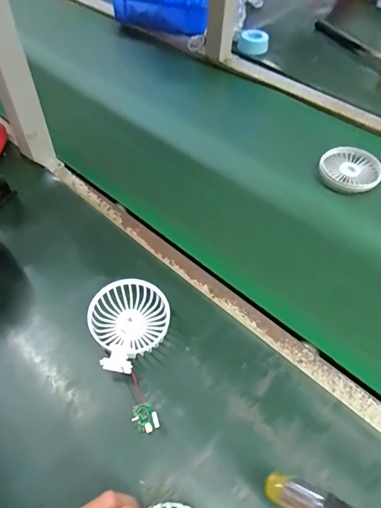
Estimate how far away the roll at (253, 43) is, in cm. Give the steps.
Endpoints: (237, 42), (269, 42)
Actual span ≈ 6.4 cm
Span in the image = 269 - 237 = 32 px
Focal length ≈ 370 px
Depth = focal length · actual span / span in the image = 370 · 6.4 / 32 = 74.0 cm
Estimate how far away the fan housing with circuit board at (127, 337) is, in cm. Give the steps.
Endpoints: (145, 280), (131, 421)
Actual span ≈ 15.5 cm
Span in the image = √((145 - 131)² + (421 - 280)²) = 142 px
Depth = focal length · actual span / span in the image = 370 · 15.5 / 142 = 40.4 cm
